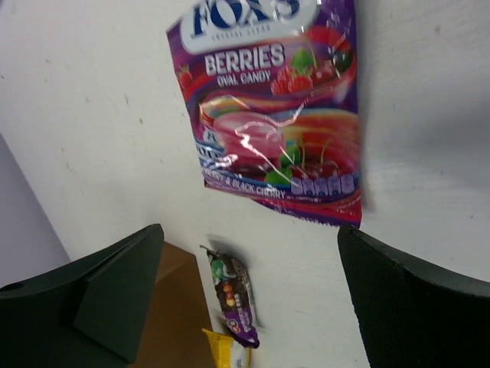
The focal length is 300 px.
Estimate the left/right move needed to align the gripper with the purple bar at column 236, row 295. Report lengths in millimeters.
Left: 14 millimeters
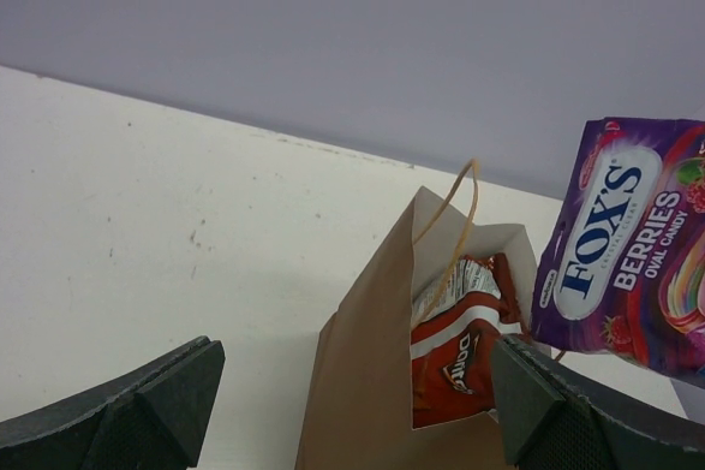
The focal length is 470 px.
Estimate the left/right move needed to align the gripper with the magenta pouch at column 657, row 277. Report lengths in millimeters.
Right: 146 millimeters
